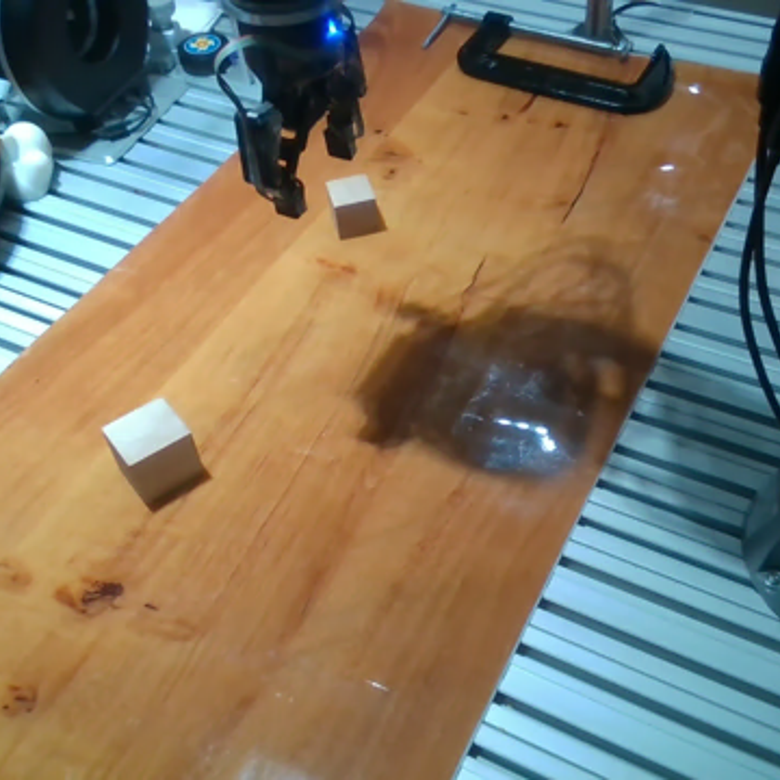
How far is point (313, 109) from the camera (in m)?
0.766
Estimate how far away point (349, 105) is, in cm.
82.8
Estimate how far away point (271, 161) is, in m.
0.750
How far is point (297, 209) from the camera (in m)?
0.808
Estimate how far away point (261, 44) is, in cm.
71.5
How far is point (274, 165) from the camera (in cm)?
75.4
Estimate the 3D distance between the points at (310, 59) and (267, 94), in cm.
4.6
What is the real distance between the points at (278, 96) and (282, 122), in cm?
2.3
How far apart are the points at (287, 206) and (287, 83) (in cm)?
10.4
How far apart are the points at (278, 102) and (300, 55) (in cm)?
4.3
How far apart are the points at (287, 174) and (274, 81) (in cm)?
7.3
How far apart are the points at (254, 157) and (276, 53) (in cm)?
7.8
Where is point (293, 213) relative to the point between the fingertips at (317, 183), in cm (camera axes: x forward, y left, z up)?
-3.4, 1.5, -3.2
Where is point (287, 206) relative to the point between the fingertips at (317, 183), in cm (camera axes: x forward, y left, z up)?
-4.4, 1.9, -2.8
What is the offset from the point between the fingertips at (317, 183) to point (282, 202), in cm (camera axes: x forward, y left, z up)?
-4.8, 2.1, -2.6
